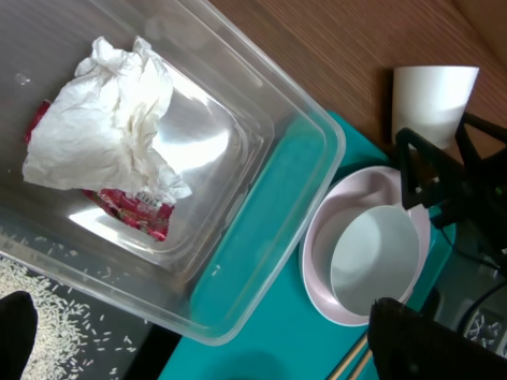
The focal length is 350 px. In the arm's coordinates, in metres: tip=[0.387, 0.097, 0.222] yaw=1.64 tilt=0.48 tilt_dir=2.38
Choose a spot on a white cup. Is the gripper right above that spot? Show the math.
White cup: pixel (433, 88)
Where the gripper would land: (115, 198)
Error right in the image ≈ 0.313 m
Error up in the image ≈ 0.100 m
Image right, in the arm's axes = (cos(yaw), sin(yaw)) = (cos(1.64), sin(1.64)) = (-0.069, 0.998)
Image up, in the arm's axes = (-sin(yaw), cos(yaw)) = (-0.998, -0.069)
Move = error right × image right + error up × image up = 0.313 × (-0.069, 0.998) + 0.100 × (-0.998, -0.069) = (-0.121, 0.305) m
New position = tip + move = (0.387, 0.097) + (-0.121, 0.305) = (0.266, 0.402) m
Distance to move = √((-0.121)² + 0.305²) = 0.328 m
Lined up (within 0.02 m)? 0.328 ≥ 0.02, so no
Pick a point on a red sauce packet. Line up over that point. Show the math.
Red sauce packet: pixel (140, 212)
Where the gripper would land: (115, 198)
Error right in the image ≈ 0.018 m
Error up in the image ≈ -0.012 m
Image right, in the arm's axes = (cos(yaw), sin(yaw)) = (cos(1.64), sin(1.64)) = (-0.069, 0.998)
Image up, in the arm's axes = (-sin(yaw), cos(yaw)) = (-0.998, -0.069)
Move = error right × image right + error up × image up = 0.018 × (-0.069, 0.998) + (-0.012) × (-0.998, -0.069) = (0.011, 0.019) m
New position = tip + move = (0.387, 0.097) + (0.011, 0.019) = (0.398, 0.116) m
Distance to move = √(0.011² + 0.019²) = 0.022 m
Lined up already (within 0.02 m)? 0.022 ≥ 0.02, so no
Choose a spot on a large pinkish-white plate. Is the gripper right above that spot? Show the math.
Large pinkish-white plate: pixel (368, 188)
Where the gripper would land: (115, 198)
Error right in the image ≈ 0.283 m
Error up in the image ≈ -0.008 m (measured parallel to the ground, though from here the point appears above the landing spot)
Image right, in the arm's axes = (cos(yaw), sin(yaw)) = (cos(1.64), sin(1.64)) = (-0.069, 0.998)
Image up, in the arm's axes = (-sin(yaw), cos(yaw)) = (-0.998, -0.069)
Move = error right × image right + error up × image up = 0.283 × (-0.069, 0.998) + (-0.008) × (-0.998, -0.069) = (-0.012, 0.283) m
New position = tip + move = (0.387, 0.097) + (-0.012, 0.283) = (0.375, 0.380) m
Distance to move = √((-0.012)² + 0.283²) = 0.283 m
Lined up (within 0.02 m)? 0.283 ≥ 0.02, so no
